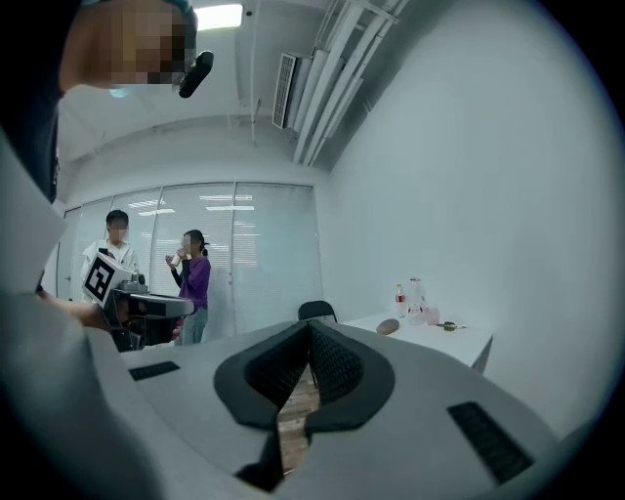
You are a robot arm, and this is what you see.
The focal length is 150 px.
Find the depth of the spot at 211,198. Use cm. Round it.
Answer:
The depth is 170 centimeters.
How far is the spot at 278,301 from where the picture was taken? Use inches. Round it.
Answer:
Roughly 68 inches from the viewpoint.
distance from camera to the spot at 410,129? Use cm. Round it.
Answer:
Approximately 80 centimeters.
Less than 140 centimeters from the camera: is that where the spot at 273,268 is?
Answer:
no
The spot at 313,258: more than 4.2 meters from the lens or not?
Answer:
no
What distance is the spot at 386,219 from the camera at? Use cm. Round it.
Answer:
Maybe 117 centimeters.
